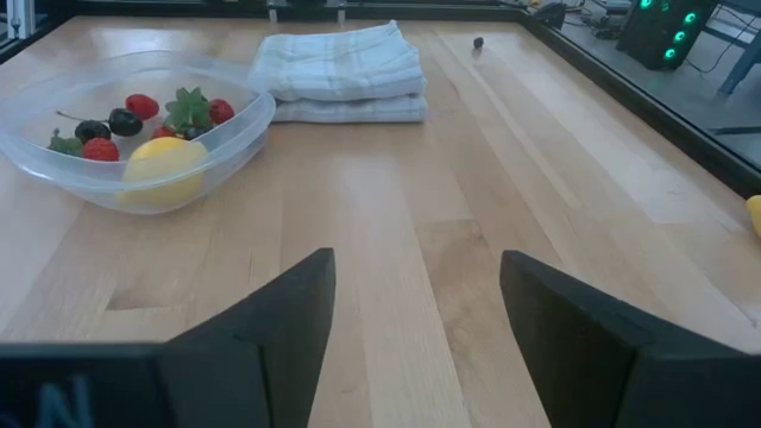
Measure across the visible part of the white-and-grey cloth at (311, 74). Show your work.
Physical span ≈ 15.7 cm
Edges: (248, 77), (421, 70)
Apparent span = √((421 - 248)² + (77 - 70)²) = 173 px
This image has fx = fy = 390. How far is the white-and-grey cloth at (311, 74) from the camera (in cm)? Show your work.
Distance = focal length × physical span / apparent span = 390 × 15.7 / 173 = 35.4 cm
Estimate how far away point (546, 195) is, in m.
0.310
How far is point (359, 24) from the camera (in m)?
0.595
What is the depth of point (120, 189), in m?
0.230
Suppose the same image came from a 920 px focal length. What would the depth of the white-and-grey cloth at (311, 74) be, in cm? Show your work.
Distance = focal length × physical span / apparent span = 920 × 15.7 / 173 = 83.5 cm
